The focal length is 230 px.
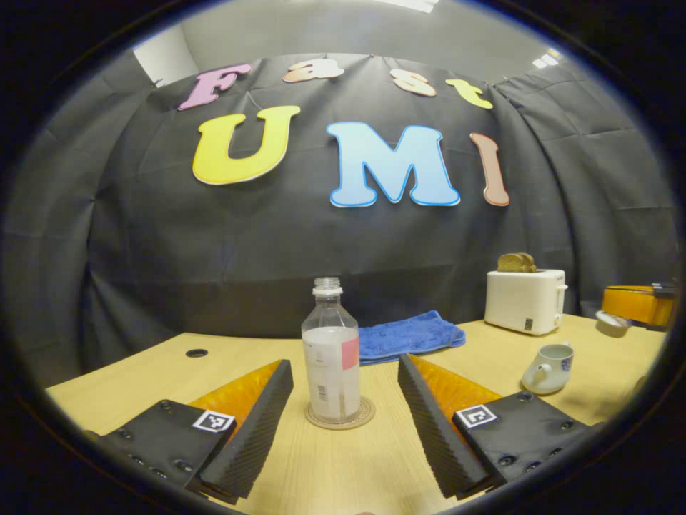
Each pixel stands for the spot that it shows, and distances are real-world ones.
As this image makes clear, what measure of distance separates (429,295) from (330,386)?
0.449 metres

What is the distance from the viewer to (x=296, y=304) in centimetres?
56.8

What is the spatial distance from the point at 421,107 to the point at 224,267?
2.895 feet

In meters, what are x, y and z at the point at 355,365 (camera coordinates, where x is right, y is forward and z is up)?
(0.015, 0.238, -0.141)

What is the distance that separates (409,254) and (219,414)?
0.572 m

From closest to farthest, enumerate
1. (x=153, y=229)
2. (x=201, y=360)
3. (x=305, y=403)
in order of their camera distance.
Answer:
(x=305, y=403) < (x=201, y=360) < (x=153, y=229)

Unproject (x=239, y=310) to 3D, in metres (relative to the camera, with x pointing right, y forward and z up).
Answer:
(-0.281, 0.562, -0.164)

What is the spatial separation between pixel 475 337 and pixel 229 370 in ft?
1.931

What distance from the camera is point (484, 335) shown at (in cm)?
48.0

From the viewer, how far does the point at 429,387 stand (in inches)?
3.65

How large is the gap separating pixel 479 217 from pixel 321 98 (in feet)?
2.230

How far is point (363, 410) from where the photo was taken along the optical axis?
0.254 meters

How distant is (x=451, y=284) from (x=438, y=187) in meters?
0.316

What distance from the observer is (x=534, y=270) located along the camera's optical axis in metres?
0.442

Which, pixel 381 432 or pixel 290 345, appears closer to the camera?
pixel 381 432

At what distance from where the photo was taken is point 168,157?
54.1cm

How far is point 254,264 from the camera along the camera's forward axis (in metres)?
0.553

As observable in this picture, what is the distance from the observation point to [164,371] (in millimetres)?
316

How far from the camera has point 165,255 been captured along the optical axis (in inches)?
20.88

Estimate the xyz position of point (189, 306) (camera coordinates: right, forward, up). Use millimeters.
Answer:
(-451, 549, -162)

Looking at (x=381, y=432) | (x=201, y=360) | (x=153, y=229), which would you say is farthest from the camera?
(x=153, y=229)

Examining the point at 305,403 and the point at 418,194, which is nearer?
the point at 305,403

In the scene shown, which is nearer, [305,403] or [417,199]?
[305,403]
